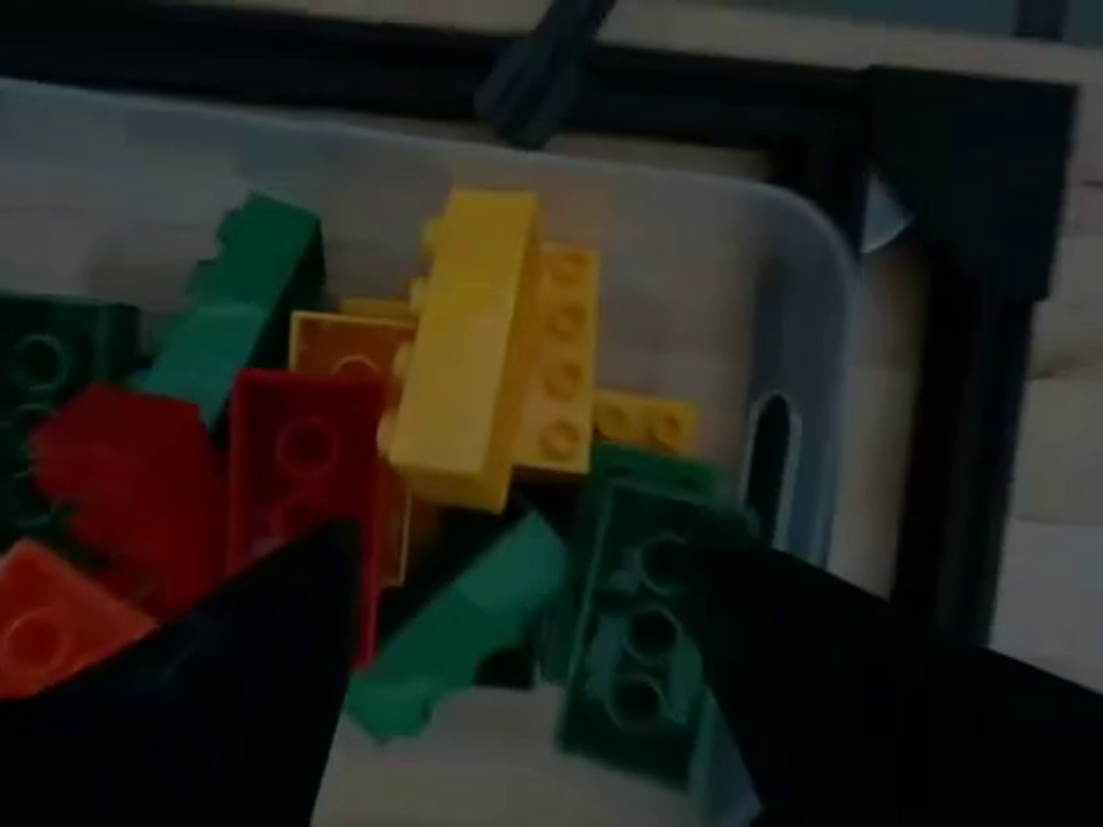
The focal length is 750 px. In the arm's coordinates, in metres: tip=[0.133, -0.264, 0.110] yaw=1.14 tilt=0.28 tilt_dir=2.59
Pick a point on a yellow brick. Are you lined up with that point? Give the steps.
Yellow brick: at (554, 439)
Going straight down, the gripper lands at: (506, 488)
Gap right in the image: about 0.015 m
Gap up in the image: about 0.007 m
Image right, in the arm's axes = (cos(yaw), sin(yaw)) = (cos(1.14), sin(1.14)) = (0.418, 0.909)
Image up, in the arm's axes = (-sin(yaw), cos(yaw)) = (-0.909, 0.418)
Move = gap right * image right + gap up * image up = 0.015 * (0.418, 0.909) + 0.007 * (-0.909, 0.418) = (0.000, 0.017) m
Goal = tip + move = (0.133, -0.264) + (0.000, 0.017) = (0.133, -0.247) m
Length of the move = sqrt(0.000^2 + 0.017^2) = 0.017 m
Lined up (within 0.02 m)? 0.017 < 0.02, so yes
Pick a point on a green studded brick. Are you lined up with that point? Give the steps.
Green studded brick: at (54, 343)
Going straight down, the gripper lands at: (506, 488)
Gap right in the image: about -0.103 m
Gap up in the image: about 0.030 m
Image right, in the arm's axes = (cos(yaw), sin(yaw)) = (cos(1.14), sin(1.14)) = (0.418, 0.909)
Image up, in the arm's axes = (-sin(yaw), cos(yaw)) = (-0.909, 0.418)
Move = gap right * image right + gap up * image up = -0.103 * (0.418, 0.909) + 0.030 * (-0.909, 0.418) = (-0.070, -0.081) m
Goal = tip + move = (0.133, -0.264) + (-0.070, -0.081) = (0.063, -0.345) m
Length of the move = sqrt((-0.070)^2 + (-0.081)^2) = 0.107 m
Lined up (within 0.02 m)? 0.107 >= 0.02, so no
